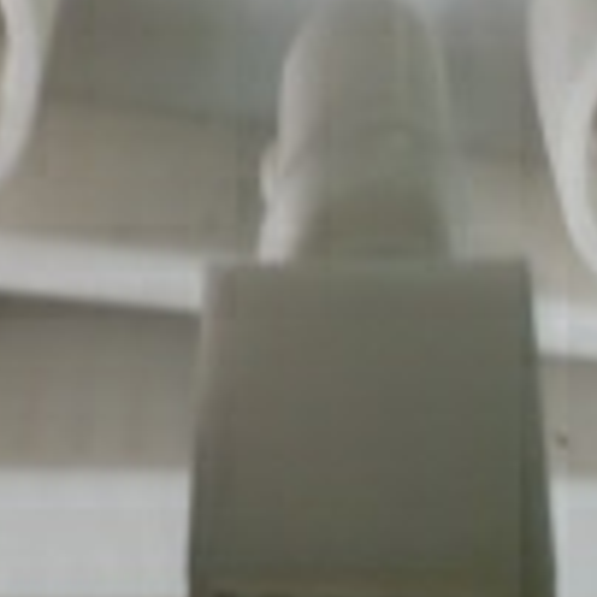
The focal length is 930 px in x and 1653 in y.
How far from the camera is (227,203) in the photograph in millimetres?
161

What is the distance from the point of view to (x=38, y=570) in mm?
176

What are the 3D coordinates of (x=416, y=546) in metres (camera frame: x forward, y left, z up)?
(0.076, -0.010, -0.011)

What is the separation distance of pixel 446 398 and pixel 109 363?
114 millimetres

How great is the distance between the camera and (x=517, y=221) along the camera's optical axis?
169mm

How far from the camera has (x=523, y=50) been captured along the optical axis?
0.169 metres

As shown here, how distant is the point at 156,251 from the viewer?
0.503 feet

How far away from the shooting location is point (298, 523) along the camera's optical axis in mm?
77

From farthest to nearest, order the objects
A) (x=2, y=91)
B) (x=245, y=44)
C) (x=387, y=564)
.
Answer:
1. (x=245, y=44)
2. (x=2, y=91)
3. (x=387, y=564)

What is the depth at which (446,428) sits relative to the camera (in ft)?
0.256

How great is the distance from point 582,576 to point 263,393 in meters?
0.121

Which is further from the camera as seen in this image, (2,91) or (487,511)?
(2,91)

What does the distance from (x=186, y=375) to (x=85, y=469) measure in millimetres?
22

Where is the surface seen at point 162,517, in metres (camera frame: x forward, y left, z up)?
(0.173, 0.025, -0.023)

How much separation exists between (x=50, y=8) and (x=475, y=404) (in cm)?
9.3

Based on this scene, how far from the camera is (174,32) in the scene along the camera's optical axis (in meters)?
0.166

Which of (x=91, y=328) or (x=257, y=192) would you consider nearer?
(x=257, y=192)

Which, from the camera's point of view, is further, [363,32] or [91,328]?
[91,328]

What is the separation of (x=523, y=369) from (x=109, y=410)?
11.2cm

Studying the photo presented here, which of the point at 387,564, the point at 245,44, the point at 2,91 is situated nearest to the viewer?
the point at 387,564

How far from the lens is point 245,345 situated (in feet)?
0.265

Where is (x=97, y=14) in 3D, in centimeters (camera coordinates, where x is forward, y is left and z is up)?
(16.4, 3.5, 2.8)

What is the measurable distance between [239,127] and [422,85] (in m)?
0.081
